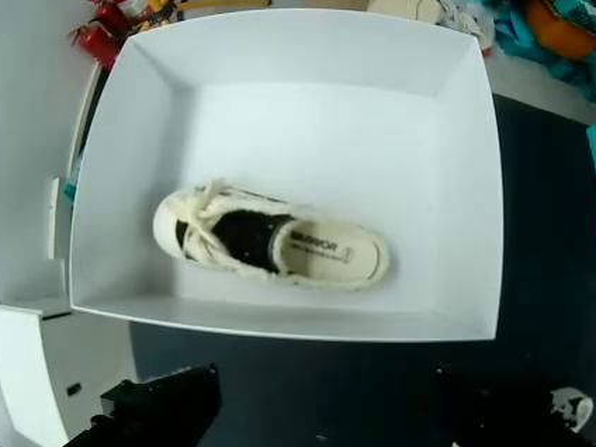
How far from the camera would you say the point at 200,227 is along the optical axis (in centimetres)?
27.6

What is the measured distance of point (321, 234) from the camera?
32.0 cm

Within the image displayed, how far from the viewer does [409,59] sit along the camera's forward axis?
0.941 feet

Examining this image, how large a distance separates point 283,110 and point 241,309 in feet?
0.818

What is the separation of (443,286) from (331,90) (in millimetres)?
282

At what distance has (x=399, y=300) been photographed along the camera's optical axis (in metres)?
0.325

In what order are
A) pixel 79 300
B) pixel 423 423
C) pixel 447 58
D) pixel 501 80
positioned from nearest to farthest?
pixel 79 300
pixel 447 58
pixel 423 423
pixel 501 80

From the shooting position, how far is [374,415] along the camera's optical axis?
12.15 inches

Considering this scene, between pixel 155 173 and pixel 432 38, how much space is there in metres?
0.367

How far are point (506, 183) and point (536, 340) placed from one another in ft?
0.767

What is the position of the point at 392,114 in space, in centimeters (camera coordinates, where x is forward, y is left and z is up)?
(35.7, -11.9, 14.6)

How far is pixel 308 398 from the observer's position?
1.046ft

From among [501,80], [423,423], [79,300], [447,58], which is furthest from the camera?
[501,80]

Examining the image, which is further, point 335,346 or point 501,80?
point 501,80

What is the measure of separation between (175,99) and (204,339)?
33.5 centimetres

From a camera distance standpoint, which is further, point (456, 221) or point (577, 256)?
point (577, 256)

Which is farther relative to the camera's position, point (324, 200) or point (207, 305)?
point (324, 200)

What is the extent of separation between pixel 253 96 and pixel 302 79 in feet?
0.224

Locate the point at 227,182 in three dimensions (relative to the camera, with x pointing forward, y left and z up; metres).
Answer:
(0.360, 0.088, 0.053)

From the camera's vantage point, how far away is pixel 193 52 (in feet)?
0.991

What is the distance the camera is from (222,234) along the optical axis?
0.960ft

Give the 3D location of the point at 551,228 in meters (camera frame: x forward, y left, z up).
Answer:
(0.322, -0.371, 0.009)

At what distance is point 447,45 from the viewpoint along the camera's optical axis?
0.796 feet
